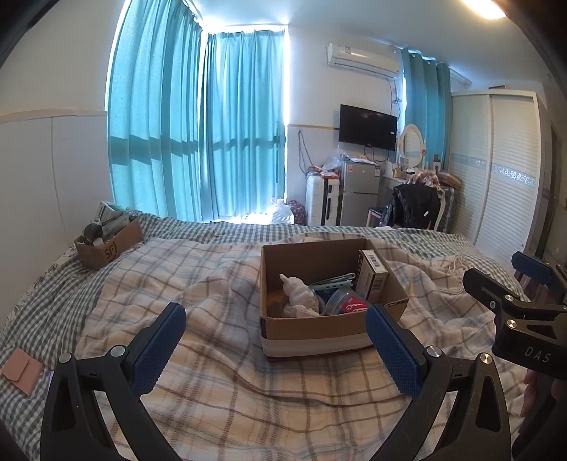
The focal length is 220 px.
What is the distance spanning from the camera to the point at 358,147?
2.143m

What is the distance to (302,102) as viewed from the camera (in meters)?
1.973

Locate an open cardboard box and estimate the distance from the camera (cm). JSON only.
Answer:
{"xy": [319, 336], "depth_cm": 27.3}

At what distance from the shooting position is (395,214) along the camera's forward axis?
4.597 ft

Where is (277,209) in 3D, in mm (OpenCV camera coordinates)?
(22, -286, 1876)

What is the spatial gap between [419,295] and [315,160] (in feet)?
6.935

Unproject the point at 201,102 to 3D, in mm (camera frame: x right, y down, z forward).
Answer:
(-794, -1523, 1913)

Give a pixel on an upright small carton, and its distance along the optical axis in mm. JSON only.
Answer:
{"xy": [372, 279], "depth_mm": 336}

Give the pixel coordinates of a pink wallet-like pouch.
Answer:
(19, 369)

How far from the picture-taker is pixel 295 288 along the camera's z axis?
36.4cm

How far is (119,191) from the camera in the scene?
88.9cm

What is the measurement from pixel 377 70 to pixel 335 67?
49.1 cm

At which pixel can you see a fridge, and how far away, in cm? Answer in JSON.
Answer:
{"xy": [358, 191], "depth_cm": 201.3}

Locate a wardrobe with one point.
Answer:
[496,177]

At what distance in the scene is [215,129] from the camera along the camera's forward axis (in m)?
2.137

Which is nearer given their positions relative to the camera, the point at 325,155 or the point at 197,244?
the point at 197,244

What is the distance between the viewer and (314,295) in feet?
1.178

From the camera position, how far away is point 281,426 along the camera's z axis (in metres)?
0.196

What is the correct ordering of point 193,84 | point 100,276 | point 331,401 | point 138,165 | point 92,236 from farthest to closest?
point 193,84, point 138,165, point 92,236, point 100,276, point 331,401

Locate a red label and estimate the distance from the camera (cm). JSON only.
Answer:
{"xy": [349, 301], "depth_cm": 33.4}

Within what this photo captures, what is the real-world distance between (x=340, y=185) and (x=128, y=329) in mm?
2105

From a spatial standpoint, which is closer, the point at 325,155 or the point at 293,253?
the point at 293,253

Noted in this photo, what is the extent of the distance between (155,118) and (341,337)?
5.072ft
